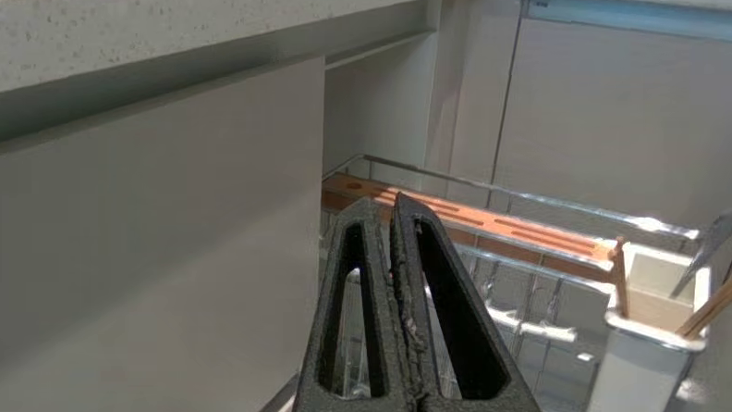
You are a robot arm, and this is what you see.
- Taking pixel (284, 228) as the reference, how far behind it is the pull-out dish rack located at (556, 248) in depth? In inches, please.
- ~3.9 inches
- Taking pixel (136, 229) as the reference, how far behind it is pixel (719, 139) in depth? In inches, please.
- ~13.6 inches
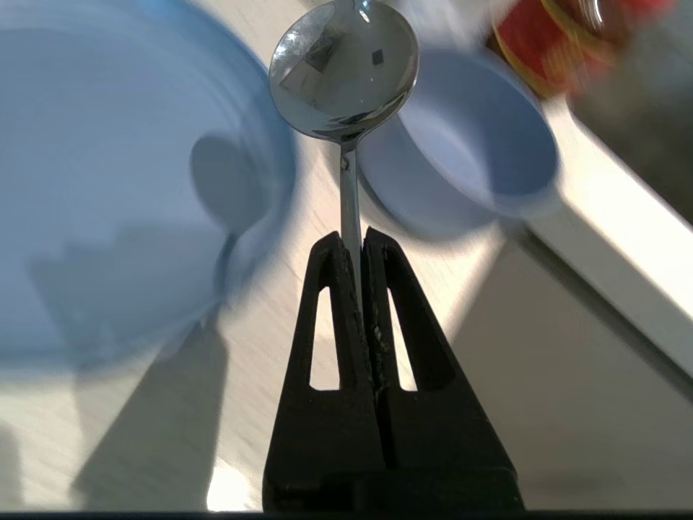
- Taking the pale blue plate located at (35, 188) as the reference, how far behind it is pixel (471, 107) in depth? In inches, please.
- ~4.6 inches
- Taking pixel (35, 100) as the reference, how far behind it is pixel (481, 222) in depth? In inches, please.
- ~1.9 inches
